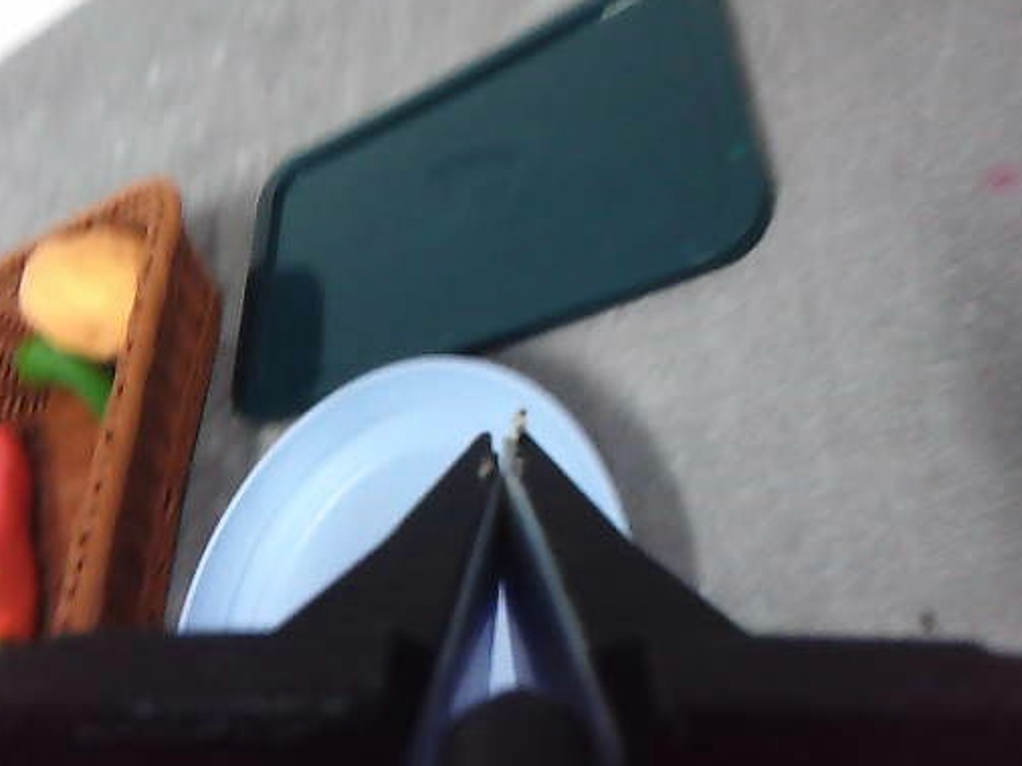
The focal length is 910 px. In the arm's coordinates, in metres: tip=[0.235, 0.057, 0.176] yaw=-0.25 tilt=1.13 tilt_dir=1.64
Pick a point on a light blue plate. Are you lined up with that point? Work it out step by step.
Light blue plate: pixel (362, 455)
Where the gripper would land, going straight down: (854, 733)
Gap right in the picture ≈ -0.167 m
Gap up in the picture ≈ 0.117 m
Picture right, in the arm's axes = (cos(yaw), sin(yaw)) = (cos(-0.25), sin(-0.25)) = (0.969, -0.247)
Picture up, in the arm's axes = (-sin(yaw), cos(yaw)) = (0.247, 0.969)
Move = gap right * picture right + gap up * picture up = -0.167 * (0.969, -0.247) + 0.117 * (0.247, 0.969) = (-0.133, 0.155) m
Goal = tip + move = (0.235, 0.057) + (-0.133, 0.155) = (0.102, 0.212) m
Length of the move = sqrt((-0.133)^2 + 0.155^2) = 0.204 m
Lined up (within 0.02 m)? 0.204 >= 0.02, so no
